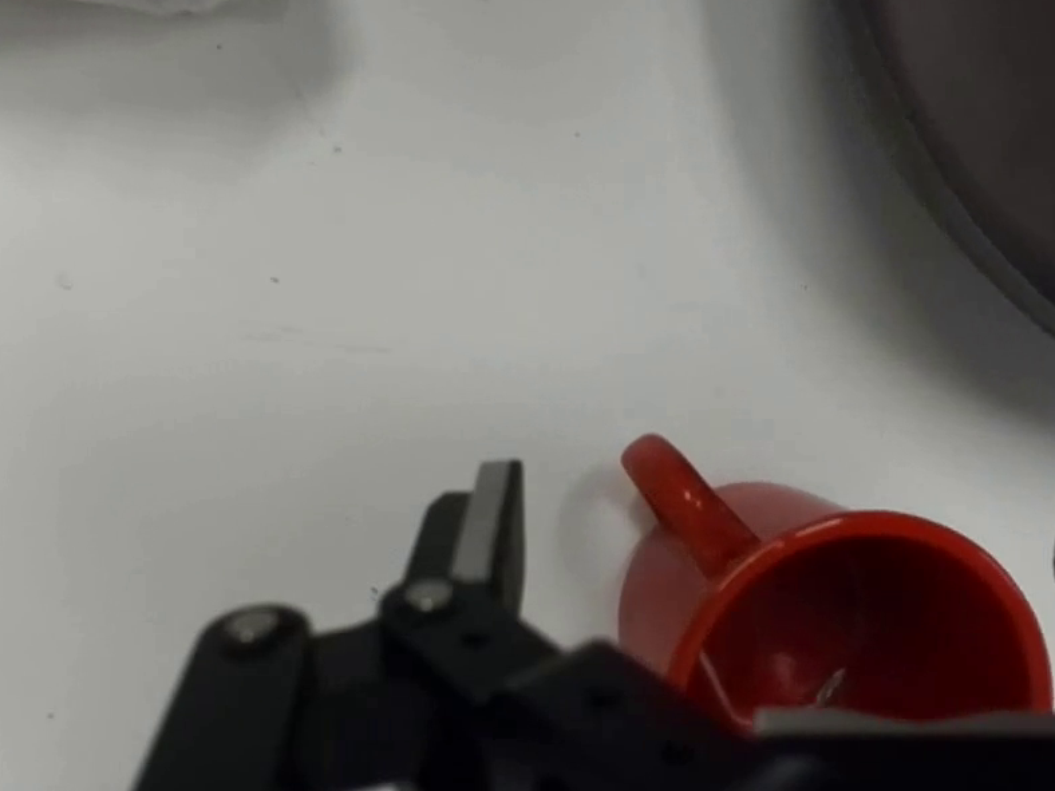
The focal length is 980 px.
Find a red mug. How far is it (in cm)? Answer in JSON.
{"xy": [801, 602], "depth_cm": 28.7}
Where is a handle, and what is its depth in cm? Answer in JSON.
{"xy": [676, 491], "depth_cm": 22.2}
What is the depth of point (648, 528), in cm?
28.3
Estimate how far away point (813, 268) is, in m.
0.288
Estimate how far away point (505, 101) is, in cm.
27.4
